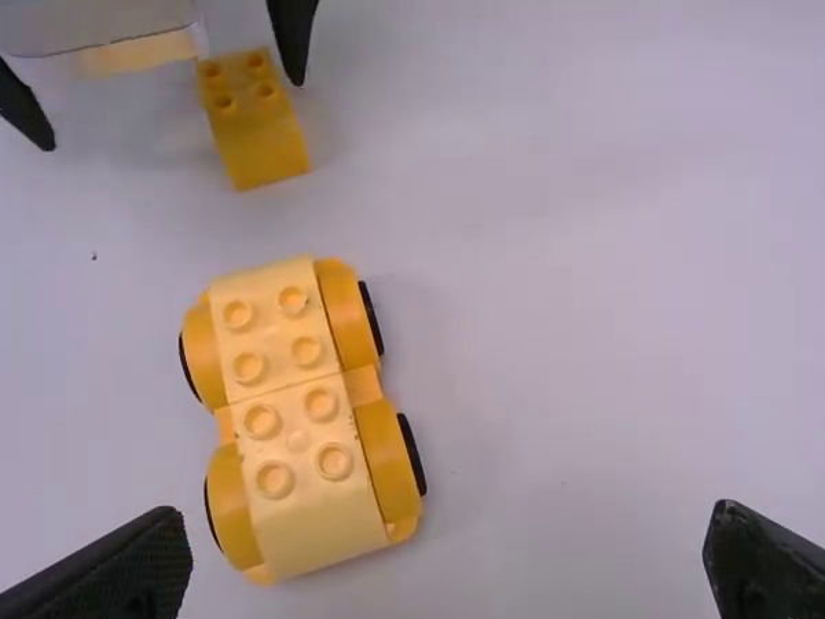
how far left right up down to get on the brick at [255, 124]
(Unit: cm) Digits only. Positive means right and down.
-7.3, -5.6

